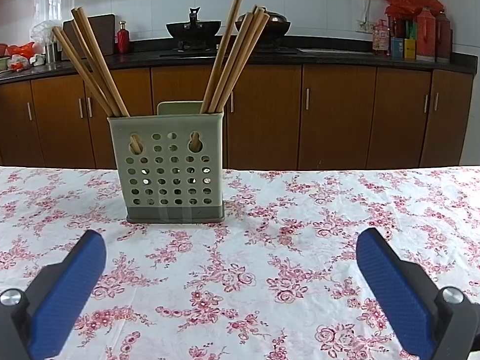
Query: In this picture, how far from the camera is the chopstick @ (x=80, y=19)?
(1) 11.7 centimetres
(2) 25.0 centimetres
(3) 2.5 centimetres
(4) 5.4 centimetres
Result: 2
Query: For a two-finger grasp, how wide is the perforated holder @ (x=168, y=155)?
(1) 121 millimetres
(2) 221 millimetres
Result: 1
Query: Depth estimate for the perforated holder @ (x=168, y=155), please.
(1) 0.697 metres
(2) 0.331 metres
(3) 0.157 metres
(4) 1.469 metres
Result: 2
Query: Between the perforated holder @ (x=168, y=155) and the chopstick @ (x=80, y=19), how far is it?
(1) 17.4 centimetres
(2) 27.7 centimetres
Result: 1
